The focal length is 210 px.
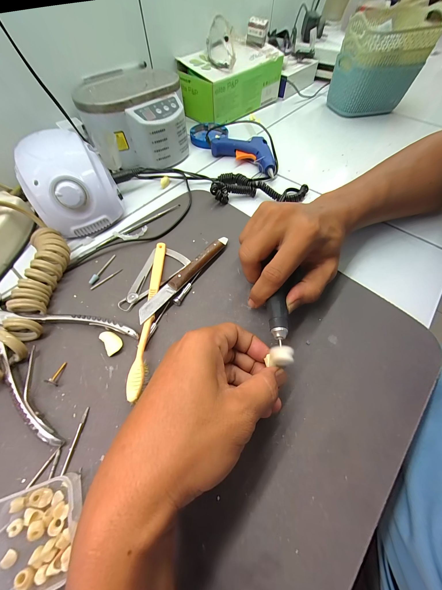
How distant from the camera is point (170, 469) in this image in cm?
10.0

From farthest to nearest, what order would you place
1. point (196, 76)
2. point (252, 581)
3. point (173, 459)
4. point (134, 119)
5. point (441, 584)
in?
1. point (196, 76)
2. point (134, 119)
3. point (441, 584)
4. point (252, 581)
5. point (173, 459)

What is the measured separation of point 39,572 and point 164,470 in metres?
0.13

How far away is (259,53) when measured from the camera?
46.2 cm

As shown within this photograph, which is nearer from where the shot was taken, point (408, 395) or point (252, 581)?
point (252, 581)

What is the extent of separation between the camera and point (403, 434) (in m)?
0.18

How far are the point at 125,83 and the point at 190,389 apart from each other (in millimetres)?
478

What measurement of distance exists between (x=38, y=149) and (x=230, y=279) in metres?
0.29

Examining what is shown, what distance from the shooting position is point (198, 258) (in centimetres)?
25.4

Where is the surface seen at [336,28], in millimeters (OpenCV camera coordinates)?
(350, -807, 634)

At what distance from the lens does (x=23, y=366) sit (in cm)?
20.5

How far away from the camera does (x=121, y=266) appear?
0.880 feet

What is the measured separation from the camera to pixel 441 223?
0.32 m

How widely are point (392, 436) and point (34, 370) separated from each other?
33.3cm

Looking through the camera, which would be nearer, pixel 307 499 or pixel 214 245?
pixel 307 499

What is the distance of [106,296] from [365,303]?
304mm

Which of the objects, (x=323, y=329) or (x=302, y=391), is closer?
(x=302, y=391)

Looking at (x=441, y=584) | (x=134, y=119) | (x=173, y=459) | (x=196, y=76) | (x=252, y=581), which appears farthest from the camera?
(x=196, y=76)

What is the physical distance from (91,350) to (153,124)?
1.104 feet

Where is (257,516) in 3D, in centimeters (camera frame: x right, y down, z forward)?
(2.7, 16.3, 15.4)

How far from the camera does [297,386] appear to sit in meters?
0.20

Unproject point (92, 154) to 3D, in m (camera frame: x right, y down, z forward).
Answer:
(-0.176, -0.193, 0.287)

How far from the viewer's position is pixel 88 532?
0.09 m
